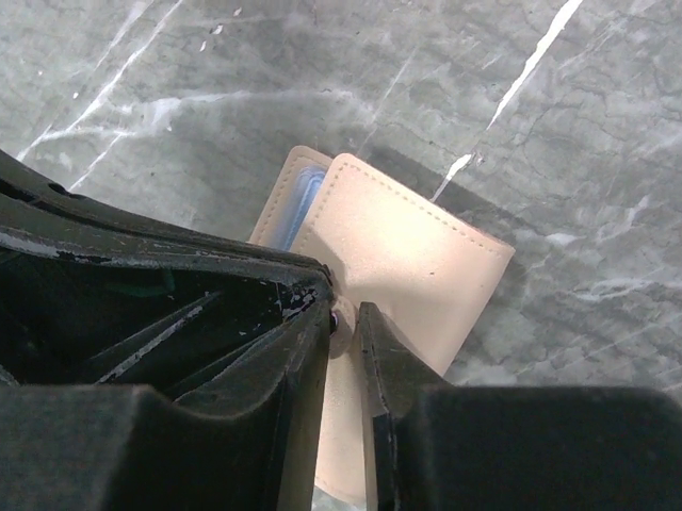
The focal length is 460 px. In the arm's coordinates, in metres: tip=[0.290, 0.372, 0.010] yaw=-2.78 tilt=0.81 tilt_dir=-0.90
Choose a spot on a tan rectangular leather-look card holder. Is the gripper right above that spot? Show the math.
Tan rectangular leather-look card holder: at (415, 261)
Where the gripper would land: (341, 310)
Offset right in the picture ≈ 0.023 m
Offset up in the picture ≈ 0.017 m
Picture right, in the arm's axes = (cos(yaw), sin(yaw)) = (cos(-2.78), sin(-2.78)) = (-0.935, -0.354)
Picture up, in the arm's axes = (-sin(yaw), cos(yaw)) = (0.354, -0.935)
Move = offset right × picture right + offset up × picture up = 0.023 × (-0.935, -0.354) + 0.017 × (0.354, -0.935) = (-0.015, -0.024) m
New position = tip + move = (0.290, 0.372) + (-0.015, -0.024) = (0.275, 0.348) m
Distance to move = √((-0.015)² + (-0.024)²) = 0.028 m
Lined up (within 0.02 m)? 0.028 ≥ 0.02, so no
